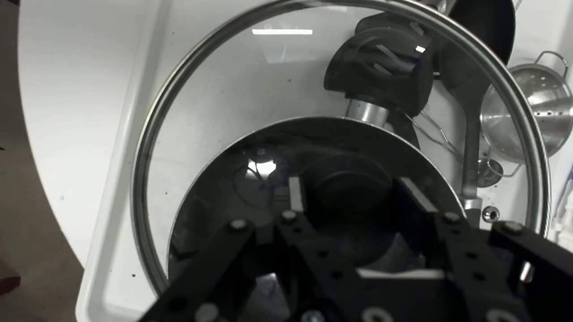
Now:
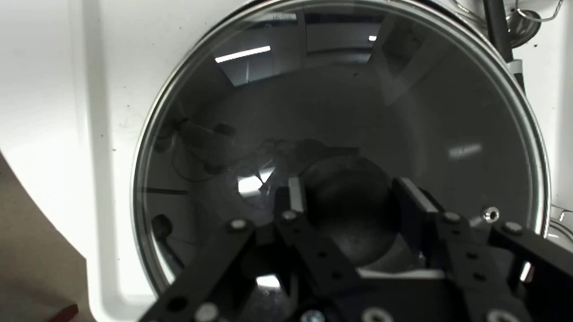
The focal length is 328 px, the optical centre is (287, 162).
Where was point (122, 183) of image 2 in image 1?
hidden
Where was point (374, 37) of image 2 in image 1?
hidden
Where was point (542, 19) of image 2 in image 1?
[503, 175]
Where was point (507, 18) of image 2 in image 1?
[479, 161]
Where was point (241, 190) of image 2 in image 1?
hidden
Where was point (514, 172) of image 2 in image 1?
hidden
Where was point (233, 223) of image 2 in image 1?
on the gripper
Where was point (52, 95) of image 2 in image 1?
[94, 116]
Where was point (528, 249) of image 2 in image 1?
on the gripper
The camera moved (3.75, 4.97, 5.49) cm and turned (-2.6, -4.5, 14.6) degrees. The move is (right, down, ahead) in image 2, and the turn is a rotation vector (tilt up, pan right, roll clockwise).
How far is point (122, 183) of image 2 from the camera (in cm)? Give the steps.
In image 1: hidden, so can't triangulate
Depth ≈ 32.0 cm
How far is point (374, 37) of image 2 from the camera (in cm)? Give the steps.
In image 1: hidden, so can't triangulate
Depth ≈ 19.2 cm
